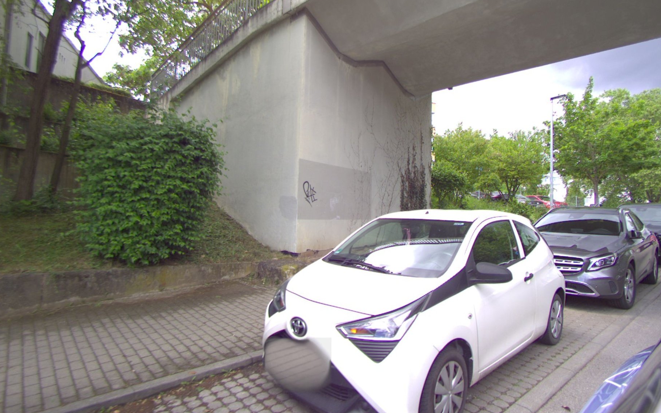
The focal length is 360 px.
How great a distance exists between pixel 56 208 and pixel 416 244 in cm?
705

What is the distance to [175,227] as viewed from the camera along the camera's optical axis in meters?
5.61

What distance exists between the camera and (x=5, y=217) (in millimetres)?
6327

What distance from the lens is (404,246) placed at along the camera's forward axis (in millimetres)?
4481

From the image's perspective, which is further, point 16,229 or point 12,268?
point 16,229

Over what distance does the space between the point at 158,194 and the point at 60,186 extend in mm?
4997

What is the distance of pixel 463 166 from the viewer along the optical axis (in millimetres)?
14791

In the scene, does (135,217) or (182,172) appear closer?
(135,217)

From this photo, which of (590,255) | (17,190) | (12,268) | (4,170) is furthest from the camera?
(4,170)

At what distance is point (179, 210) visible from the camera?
575cm

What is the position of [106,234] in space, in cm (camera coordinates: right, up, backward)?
(-332, -39, -532)

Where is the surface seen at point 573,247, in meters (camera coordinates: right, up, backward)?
(3.65, -0.59, -5.45)

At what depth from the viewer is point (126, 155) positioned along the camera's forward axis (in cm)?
514

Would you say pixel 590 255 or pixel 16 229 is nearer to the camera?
pixel 590 255

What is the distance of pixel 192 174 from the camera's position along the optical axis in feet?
18.3

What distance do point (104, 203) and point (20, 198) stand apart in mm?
3236

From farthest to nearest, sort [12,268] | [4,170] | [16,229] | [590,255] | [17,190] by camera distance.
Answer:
1. [4,170]
2. [17,190]
3. [16,229]
4. [590,255]
5. [12,268]

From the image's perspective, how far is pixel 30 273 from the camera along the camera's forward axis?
4620 mm

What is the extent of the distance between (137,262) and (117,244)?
1.54 ft

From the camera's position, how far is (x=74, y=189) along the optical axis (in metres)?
5.32

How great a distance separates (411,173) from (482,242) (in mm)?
6895

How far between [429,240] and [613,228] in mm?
4862

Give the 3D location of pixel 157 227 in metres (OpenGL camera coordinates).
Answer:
(-2.65, -0.31, -5.51)
